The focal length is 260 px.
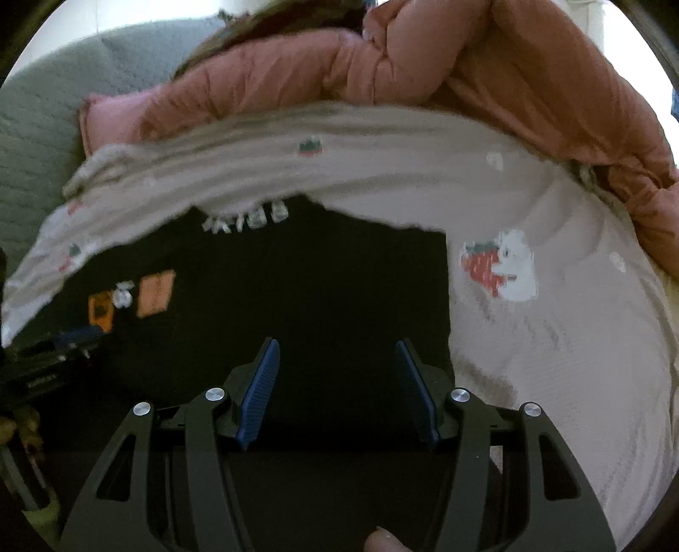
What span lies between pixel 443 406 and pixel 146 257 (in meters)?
0.29

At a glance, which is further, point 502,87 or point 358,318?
point 502,87

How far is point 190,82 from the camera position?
34.5 centimetres

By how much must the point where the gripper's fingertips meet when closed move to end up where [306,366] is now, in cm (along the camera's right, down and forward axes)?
(-2.0, 1.7, 2.3)

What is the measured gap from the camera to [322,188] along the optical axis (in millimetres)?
279

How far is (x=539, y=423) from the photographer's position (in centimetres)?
5.4

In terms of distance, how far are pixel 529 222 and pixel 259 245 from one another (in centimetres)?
29.7

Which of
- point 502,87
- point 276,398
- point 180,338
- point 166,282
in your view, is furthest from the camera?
point 502,87

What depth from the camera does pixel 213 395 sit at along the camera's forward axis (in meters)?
0.07

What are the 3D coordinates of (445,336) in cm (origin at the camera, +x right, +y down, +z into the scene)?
(7.2, 3.8, 16.0)

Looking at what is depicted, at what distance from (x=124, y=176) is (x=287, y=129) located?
38.3cm

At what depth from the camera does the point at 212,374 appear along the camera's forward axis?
143 mm

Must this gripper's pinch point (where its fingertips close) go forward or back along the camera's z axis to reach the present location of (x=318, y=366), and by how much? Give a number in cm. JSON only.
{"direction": "forward", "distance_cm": 2.3}

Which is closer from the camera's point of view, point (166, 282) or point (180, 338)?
point (180, 338)

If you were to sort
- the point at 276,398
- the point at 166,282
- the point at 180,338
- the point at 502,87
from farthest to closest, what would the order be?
the point at 502,87
the point at 166,282
the point at 180,338
the point at 276,398

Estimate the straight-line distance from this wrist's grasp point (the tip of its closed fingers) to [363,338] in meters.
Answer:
0.04

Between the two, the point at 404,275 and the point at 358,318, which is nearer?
the point at 358,318

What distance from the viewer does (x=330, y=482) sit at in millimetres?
105

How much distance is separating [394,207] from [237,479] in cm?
26.8

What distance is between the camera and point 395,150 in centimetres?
34.1

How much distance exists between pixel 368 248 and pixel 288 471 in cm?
17.4

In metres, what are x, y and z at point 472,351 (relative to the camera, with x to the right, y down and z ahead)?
(0.095, 0.051, 0.162)

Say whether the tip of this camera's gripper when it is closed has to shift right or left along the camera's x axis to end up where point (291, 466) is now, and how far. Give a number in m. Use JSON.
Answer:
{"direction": "left", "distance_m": 0.026}

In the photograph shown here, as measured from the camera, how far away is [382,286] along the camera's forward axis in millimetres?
189

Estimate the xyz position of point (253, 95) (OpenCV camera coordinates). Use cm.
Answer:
(-15.6, -34.1, 37.9)

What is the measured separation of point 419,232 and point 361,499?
209mm

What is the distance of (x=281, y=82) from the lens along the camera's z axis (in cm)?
36.8
